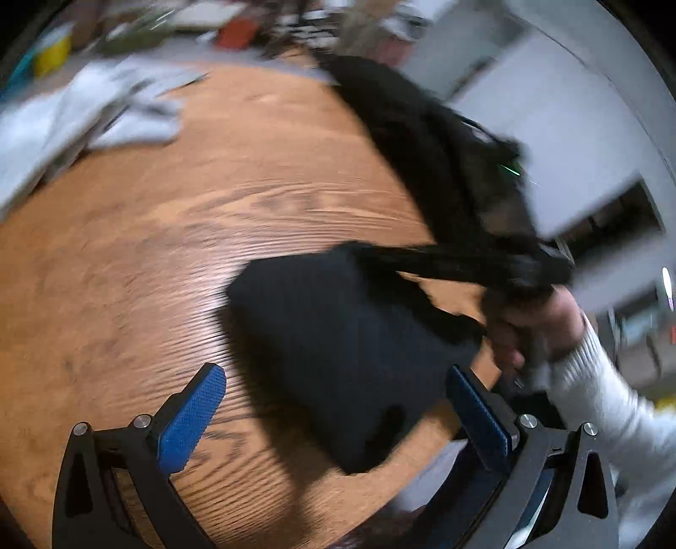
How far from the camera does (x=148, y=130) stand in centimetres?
17.3

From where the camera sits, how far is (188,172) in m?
0.199

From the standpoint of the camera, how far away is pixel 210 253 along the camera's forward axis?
18.6cm

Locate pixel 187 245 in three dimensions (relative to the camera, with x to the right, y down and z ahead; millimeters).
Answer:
(-117, -30, 177)

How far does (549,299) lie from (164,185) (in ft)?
1.024

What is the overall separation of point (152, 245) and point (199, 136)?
144 millimetres

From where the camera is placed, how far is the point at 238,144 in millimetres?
244

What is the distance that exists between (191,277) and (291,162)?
0.179m

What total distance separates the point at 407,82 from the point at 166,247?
1.869ft

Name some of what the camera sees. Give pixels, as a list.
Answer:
- grey sweater (85, 114)
- folded black garment (351, 351)

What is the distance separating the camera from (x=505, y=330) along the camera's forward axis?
0.159 m

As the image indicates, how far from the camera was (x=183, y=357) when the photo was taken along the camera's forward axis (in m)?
0.149

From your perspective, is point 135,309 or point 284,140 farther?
point 284,140

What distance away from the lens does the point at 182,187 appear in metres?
0.191

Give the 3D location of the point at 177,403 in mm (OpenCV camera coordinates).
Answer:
(-54, 40, 69)

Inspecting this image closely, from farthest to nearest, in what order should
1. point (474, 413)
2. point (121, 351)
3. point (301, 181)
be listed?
1. point (301, 181)
2. point (121, 351)
3. point (474, 413)

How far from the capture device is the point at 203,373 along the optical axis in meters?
0.088

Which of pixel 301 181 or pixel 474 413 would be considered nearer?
pixel 474 413
